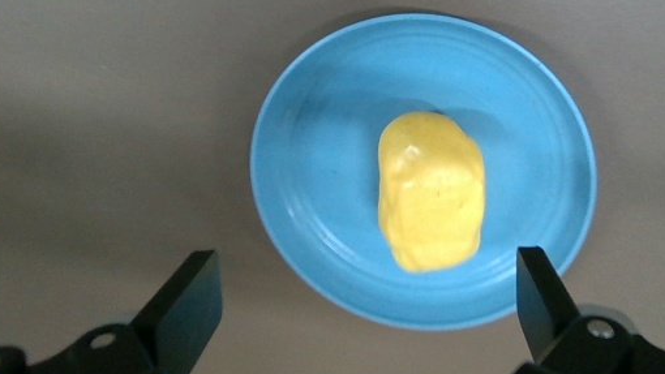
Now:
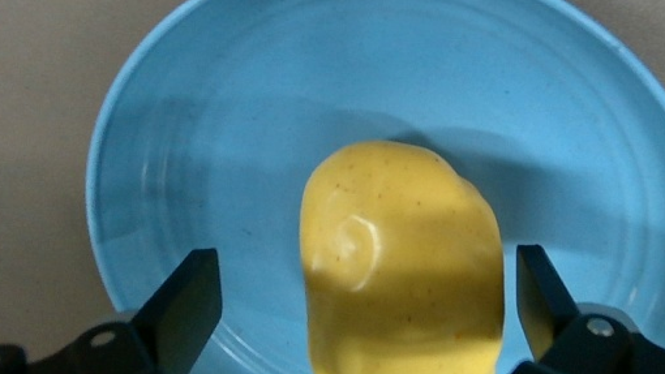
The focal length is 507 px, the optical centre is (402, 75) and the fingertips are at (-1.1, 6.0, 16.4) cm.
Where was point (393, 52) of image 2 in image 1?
[425, 66]
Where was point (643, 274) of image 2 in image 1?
[563, 191]
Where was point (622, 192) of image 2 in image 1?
[549, 142]
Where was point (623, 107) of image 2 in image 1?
[548, 96]
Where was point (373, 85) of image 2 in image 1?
[414, 84]
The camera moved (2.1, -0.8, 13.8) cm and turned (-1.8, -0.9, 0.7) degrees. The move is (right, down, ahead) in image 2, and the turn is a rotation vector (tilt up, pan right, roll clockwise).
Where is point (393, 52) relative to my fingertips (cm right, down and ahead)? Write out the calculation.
Match in image 1: (425, 66)
Lens distortion: small
With the camera's turn undone = (425, 66) rotated by (1.8, 0.9, -0.7) degrees = (433, 50)
Shift in x = 433 − 393 = 40 px
Pixels from centre = 433 − 402 = 31 px
Depth = (focal length × move right − pixels from centre × move ahead) ÷ shift = (507 × 2.1 − 31 × 13.8) ÷ 40 = (1064.7 − 427.8) ÷ 40 = 636.9 ÷ 40 = 15.9 cm
Right of the camera = (x − centre x) × depth ÷ focal length = (393 − 402) × 15.9 ÷ 507 = -0.3 cm
Down from the camera = (y − centre y) × depth ÷ focal length = (52 − 75) × 15.9 ÷ 507 = -0.7 cm
From the fingertips = (right, down, depth) − fingertips = (-0.3, -0.7, 15.9) − (-1.1, 6.0, 16.4) = (0.8, -6.7, -0.5) cm
Between the fingers? no
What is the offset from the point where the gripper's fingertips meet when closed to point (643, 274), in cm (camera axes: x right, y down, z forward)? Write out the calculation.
Match in image 1: (563, 191)
Lens distortion: small
With the camera's turn undone = (563, 191) rotated by (1.8, 0.9, -0.7) degrees = (572, 173)
Shift in y = 173 − 274 = -101 px
Pixels from centre = 173 − 75 = 98 px
Depth = (focal length × move down − pixels from centre × move ahead) ÷ shift = (507 × (-0.8) − 98 × 13.8) ÷ (-101) = (-405.6 − 1352.4) ÷ (-101) = -1758 ÷ (-101) = 17.4 cm
Right of the camera = (x − centre x) × depth ÷ focal length = (643 − 402) × 17.4 ÷ 507 = 8.3 cm
Down from the camera = (y − centre y) × depth ÷ focal length = (274 − 75) × 17.4 ÷ 507 = 6.8 cm
From the fingertips = (right, down, depth) − fingertips = (8.3, 6.8, 17.4) − (-1.1, 6.0, 16.4) = (9.4, 0.8, 1.0) cm
Between the fingers? no
